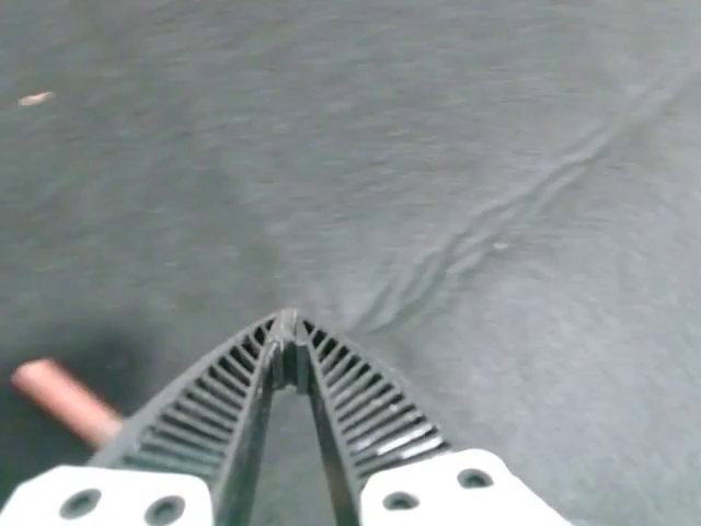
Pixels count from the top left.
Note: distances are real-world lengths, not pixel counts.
Query: Based on this photo, what's the distance between the spot at pixel (197, 240) and the spot at pixel (364, 199)?
Result: 65 millimeters
Query: Based on this photo, what's the distance between the spot at pixel (670, 317) and the spot at pixel (679, 416)?
Result: 40 millimeters
Query: Based on this photo, what's the distance between the spot at pixel (161, 212) and the spot at pixel (199, 143)?
Result: 30 millimeters
Query: camera to the spot at pixel (199, 143) distance pls
Result: 186 millimeters
